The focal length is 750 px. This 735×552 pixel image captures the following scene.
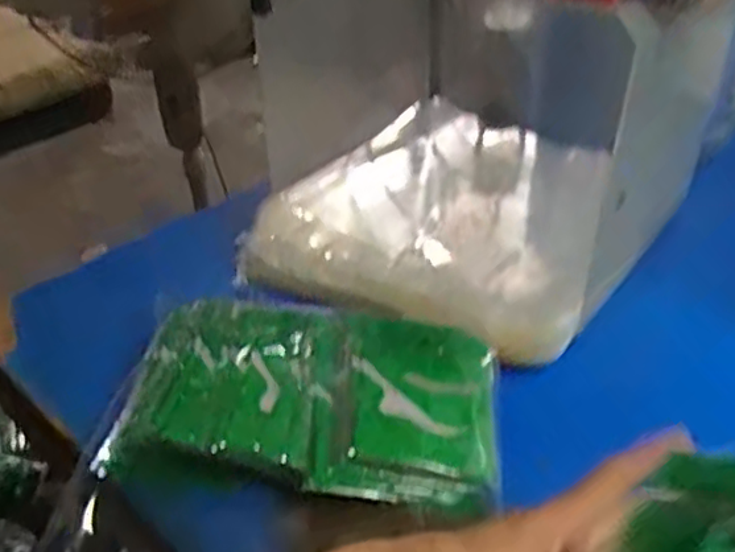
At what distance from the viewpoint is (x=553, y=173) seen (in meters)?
0.909

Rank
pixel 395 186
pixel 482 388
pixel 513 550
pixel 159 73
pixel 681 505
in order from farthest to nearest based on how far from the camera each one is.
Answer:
pixel 159 73
pixel 395 186
pixel 482 388
pixel 513 550
pixel 681 505

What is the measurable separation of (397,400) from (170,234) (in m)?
0.424

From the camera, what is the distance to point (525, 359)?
62.2 cm

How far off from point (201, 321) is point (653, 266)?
40.3 cm

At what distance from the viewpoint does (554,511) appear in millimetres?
375

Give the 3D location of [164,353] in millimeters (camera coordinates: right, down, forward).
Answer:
(-162, 62, 601)

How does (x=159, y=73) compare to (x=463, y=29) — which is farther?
(x=159, y=73)

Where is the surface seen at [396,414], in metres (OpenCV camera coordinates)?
(0.021, 0.099, 0.544)

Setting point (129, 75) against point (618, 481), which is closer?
point (618, 481)

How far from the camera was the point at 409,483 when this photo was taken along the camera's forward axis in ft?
1.699

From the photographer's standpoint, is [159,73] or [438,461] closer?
[438,461]

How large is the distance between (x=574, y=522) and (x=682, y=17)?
1.144 feet

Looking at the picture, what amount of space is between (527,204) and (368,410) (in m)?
0.465

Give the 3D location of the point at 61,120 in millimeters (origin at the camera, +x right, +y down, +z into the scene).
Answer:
(-1084, -549, 2670)

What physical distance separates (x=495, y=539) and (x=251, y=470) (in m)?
0.217

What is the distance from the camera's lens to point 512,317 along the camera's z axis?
0.640m

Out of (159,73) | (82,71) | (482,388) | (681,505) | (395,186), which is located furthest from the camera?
(82,71)

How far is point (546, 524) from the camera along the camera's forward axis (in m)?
0.368

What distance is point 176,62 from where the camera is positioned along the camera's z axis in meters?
1.350

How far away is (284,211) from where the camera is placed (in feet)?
2.502

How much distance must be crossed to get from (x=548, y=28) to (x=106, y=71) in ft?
6.548

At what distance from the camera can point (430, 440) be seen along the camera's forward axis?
1.755 feet
